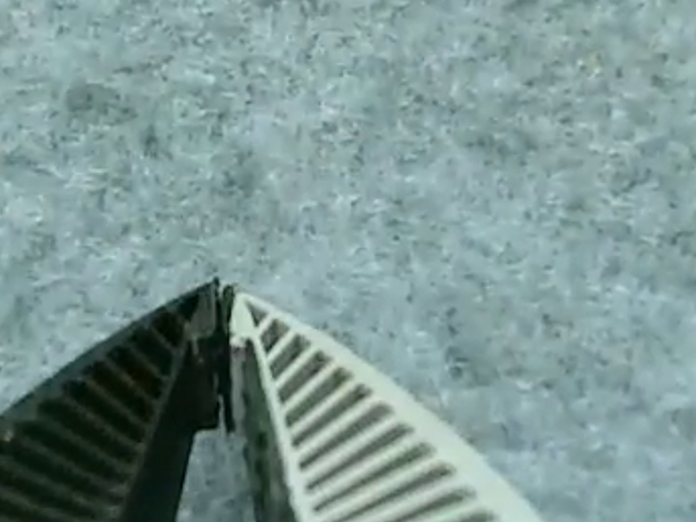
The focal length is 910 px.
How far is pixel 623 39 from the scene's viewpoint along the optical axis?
135 mm

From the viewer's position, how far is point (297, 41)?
132 millimetres

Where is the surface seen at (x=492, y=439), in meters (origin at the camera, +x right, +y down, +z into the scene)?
(0.020, 0.025, 0.134)

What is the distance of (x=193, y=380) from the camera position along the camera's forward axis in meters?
0.117

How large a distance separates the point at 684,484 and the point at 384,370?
44mm

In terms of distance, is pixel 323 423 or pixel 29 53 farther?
pixel 29 53

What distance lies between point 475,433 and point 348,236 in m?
0.033

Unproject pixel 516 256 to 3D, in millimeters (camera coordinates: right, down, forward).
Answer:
(24, -1, 134)

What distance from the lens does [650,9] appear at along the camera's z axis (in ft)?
0.444

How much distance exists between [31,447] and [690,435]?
0.091m

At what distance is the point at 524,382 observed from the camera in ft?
0.442

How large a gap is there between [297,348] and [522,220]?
0.040 meters

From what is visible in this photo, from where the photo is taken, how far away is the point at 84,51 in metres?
0.129

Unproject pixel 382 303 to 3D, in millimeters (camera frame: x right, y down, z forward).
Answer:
(5, 6, 133)

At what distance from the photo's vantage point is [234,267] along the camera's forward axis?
131 millimetres

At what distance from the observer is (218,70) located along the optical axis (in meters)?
0.131

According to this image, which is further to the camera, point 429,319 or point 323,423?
point 429,319

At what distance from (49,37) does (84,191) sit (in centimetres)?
2.3

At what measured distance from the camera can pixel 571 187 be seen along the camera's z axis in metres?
0.135

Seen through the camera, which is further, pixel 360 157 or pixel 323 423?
pixel 360 157

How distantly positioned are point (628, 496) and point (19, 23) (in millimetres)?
110
